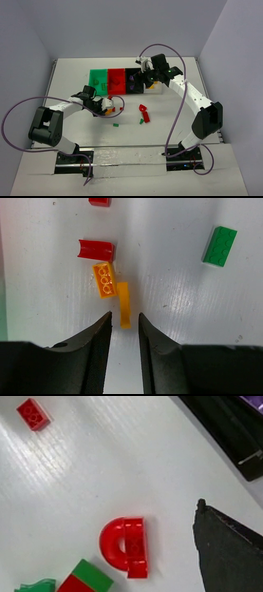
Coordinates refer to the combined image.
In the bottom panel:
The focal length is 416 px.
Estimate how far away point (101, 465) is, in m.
0.349
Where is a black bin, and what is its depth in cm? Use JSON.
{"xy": [240, 439], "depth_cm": 28.3}
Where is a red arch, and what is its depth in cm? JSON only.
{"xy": [125, 545], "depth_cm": 32.9}
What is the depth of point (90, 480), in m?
0.352
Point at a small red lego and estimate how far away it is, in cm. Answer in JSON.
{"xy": [33, 413], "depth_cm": 35.4}
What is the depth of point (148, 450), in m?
0.339
